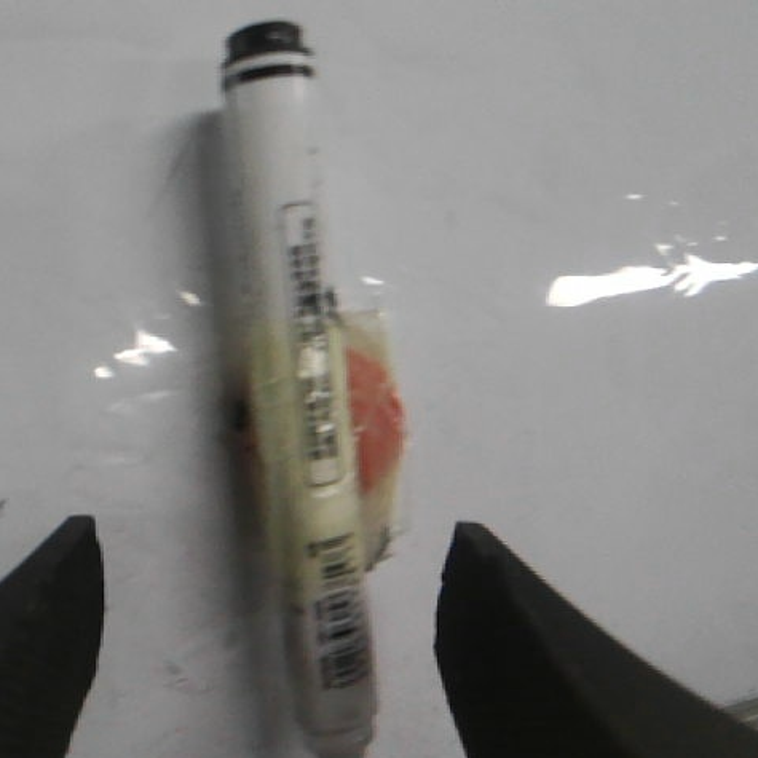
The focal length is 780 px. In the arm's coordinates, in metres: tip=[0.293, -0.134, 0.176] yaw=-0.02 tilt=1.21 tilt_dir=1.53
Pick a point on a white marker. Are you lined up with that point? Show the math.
White marker: pixel (294, 347)
Where the gripper would land, going straight down: (252, 716)
Offset right in the picture ≈ 0.001 m
Offset up in the picture ≈ 0.032 m
Picture right, in the arm's axes = (cos(yaw), sin(yaw)) = (cos(-0.02), sin(-0.02)) = (1.000, -0.020)
Picture up, in the arm's axes = (-sin(yaw), cos(yaw)) = (0.020, 1.000)
Move = offset right × picture right + offset up × picture up = 0.001 × (1.000, -0.020) + 0.032 × (0.020, 1.000) = (0.002, 0.032) m
Target = tip + move = (0.293, -0.134) + (0.002, 0.032) = (0.295, -0.102) m
Distance to move = √(0.002² + 0.032²) = 0.032 m
Lined up (within 0.02 m)? 0.032 ≥ 0.02, so no
